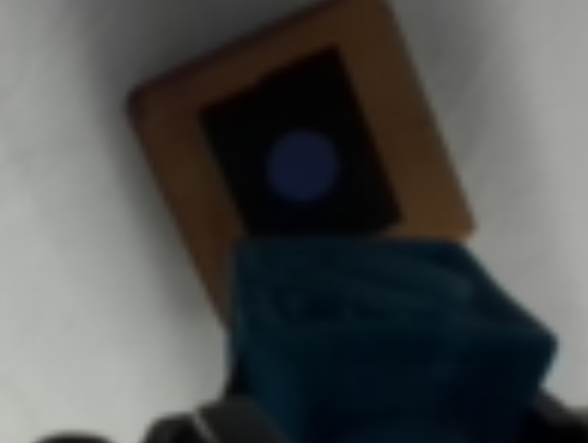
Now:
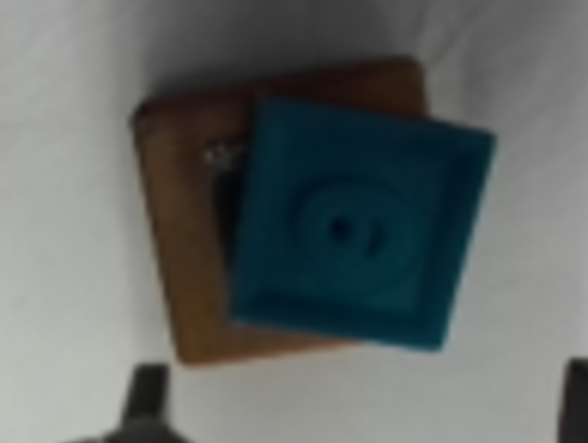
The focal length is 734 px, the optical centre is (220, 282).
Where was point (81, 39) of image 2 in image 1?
[67, 59]
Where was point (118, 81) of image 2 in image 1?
[110, 88]
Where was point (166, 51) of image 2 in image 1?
[146, 49]
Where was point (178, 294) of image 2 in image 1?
[210, 263]
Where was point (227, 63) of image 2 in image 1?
[205, 45]
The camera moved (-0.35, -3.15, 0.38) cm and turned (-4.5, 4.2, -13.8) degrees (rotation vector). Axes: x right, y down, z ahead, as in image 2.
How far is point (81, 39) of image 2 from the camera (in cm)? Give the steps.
In image 1: (67, 59)
Lens distortion: small
Without the rotation = (67, 59) rotated by (4.5, -4.2, 13.8) degrees = (73, -48)
Disparity in y = -48 - 39 = -87 px
Pixels from centre = -48 - 282 = -330 px
Depth = (focal length * move down - pixels from centre * move ahead) / disparity = (734 * (-3.15) - (-330) * 0.38) / (-87) = (-2312.1 - (-125.4)) / (-87) = -2186.7 / (-87) = 25.1 cm
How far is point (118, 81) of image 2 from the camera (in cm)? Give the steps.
In image 1: (110, 88)
Lens distortion: small
Without the rotation = (110, 88) rotated by (4.5, -4.2, 13.8) degrees = (110, -6)
Disparity in y = -6 - 81 = -87 px
Pixels from centre = -6 - 282 = -288 px
Depth = (focal length * move down - pixels from centre * move ahead) / disparity = (734 * (-3.15) - (-288) * 0.38) / (-87) = (-2312.1 - (-109.44)) / (-87) = -2202.66 / (-87) = 25.3 cm
